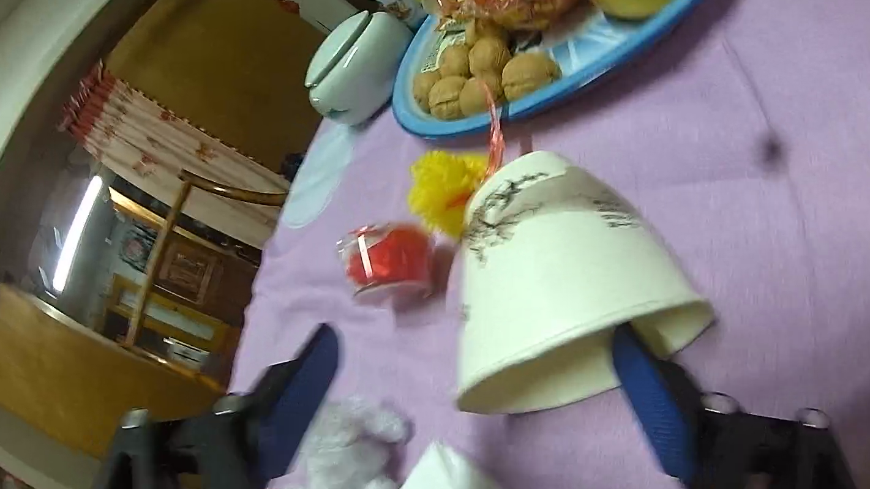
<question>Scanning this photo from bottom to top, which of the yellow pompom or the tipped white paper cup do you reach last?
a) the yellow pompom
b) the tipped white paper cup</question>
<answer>a</answer>
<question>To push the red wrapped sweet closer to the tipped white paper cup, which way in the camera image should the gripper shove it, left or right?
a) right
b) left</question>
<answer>a</answer>
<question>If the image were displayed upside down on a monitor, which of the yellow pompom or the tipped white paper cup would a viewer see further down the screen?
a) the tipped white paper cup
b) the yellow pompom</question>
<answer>b</answer>
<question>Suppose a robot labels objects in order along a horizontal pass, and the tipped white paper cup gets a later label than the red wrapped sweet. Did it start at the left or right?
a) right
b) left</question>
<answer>b</answer>
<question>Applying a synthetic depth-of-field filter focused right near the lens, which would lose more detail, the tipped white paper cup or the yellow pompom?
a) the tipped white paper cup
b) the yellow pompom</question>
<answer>b</answer>
